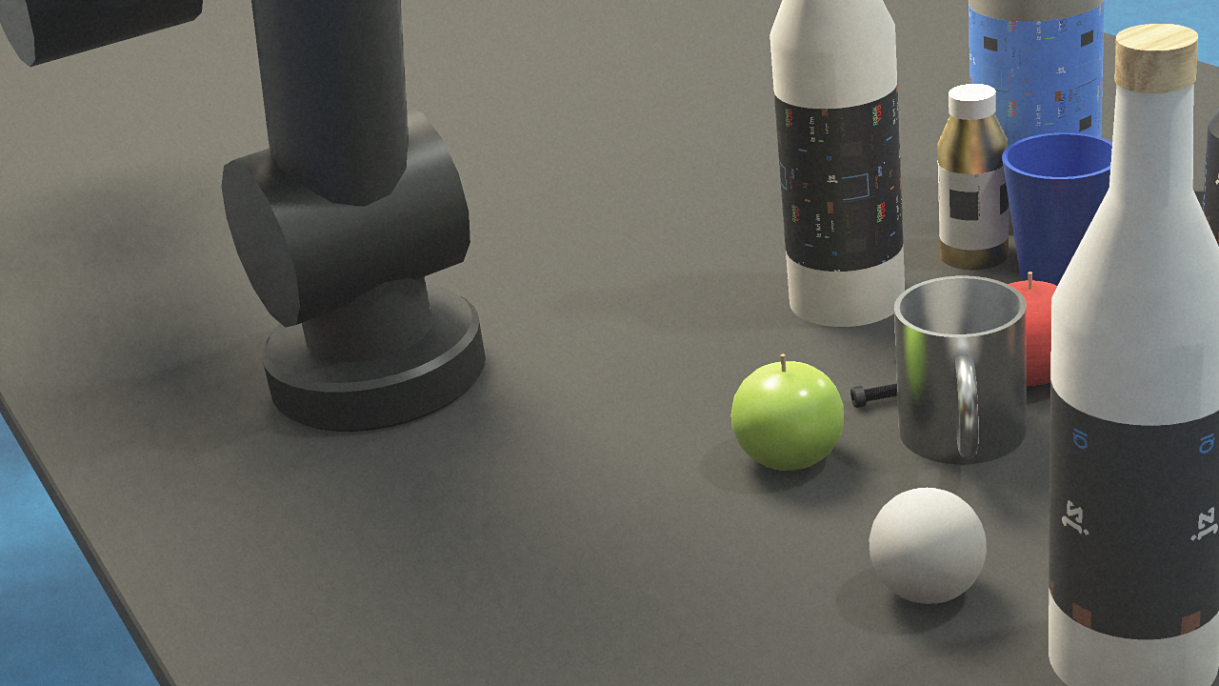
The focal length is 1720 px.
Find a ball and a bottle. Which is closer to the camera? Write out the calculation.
Ball: pixel (928, 545), depth ≈ 81.5 cm
Bottle: pixel (972, 182), depth ≈ 112.1 cm
Comparison: 81.5 < 112.1
Closer to the camera: ball
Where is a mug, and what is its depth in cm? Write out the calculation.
Position in the image: (961, 373)
Endpoints: (896, 370), (1025, 370)
Apparent size = 1025 - 896 = 129 px
True size ≈ 6.9 cm
Distance from the camera = focal length · true size / apparent size = 1720 · 6.9 / 129 = 92.0 cm
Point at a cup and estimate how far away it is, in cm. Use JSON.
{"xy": [1054, 201], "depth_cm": 107.4}
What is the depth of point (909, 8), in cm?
163.2
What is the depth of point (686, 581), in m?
0.887
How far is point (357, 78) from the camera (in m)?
0.953
